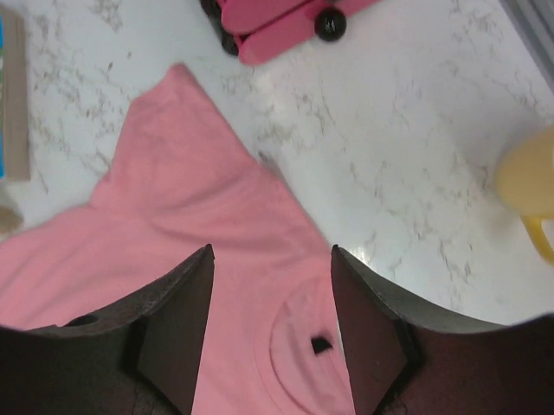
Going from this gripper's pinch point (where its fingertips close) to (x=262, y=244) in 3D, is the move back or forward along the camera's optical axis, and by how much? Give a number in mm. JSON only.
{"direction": "forward", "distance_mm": 189}

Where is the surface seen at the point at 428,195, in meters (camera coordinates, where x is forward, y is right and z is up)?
(0.326, 0.149, 0.012)

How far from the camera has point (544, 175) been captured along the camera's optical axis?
0.771 ft

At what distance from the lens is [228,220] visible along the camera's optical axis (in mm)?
343

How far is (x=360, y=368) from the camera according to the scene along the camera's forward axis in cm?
10.1

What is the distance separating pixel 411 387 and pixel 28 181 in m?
0.445

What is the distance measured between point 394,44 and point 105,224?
354mm

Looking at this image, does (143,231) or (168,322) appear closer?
(168,322)

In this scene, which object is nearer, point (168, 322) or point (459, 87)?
point (168, 322)

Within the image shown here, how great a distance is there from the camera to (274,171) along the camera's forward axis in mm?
347

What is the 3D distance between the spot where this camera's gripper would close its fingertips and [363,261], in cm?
20.4

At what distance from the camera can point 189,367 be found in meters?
0.108

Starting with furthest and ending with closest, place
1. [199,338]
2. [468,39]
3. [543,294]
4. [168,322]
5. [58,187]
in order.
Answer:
[58,187] → [468,39] → [543,294] → [199,338] → [168,322]

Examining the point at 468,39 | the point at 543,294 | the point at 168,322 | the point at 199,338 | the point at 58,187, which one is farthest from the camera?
the point at 58,187

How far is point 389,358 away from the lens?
7.5 centimetres

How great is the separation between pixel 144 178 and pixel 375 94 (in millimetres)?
253

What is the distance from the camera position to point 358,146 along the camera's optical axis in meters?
0.338

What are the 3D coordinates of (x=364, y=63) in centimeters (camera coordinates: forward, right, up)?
(34.3, 9.1, 14.8)

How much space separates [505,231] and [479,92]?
0.446 ft

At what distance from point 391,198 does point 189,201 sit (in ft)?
0.668

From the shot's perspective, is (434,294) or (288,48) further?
(288,48)

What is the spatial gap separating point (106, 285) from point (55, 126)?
0.626 ft

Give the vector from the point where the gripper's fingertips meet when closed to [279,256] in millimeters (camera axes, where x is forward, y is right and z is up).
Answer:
(185, 6, -27)

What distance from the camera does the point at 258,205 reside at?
1.114 ft

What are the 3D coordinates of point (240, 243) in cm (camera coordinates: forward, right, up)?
(34.1, -3.5, -3.5)

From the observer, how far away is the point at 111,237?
0.359 metres

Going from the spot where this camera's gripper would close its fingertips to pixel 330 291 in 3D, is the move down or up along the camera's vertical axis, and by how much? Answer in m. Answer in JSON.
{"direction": "down", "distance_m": 0.060}
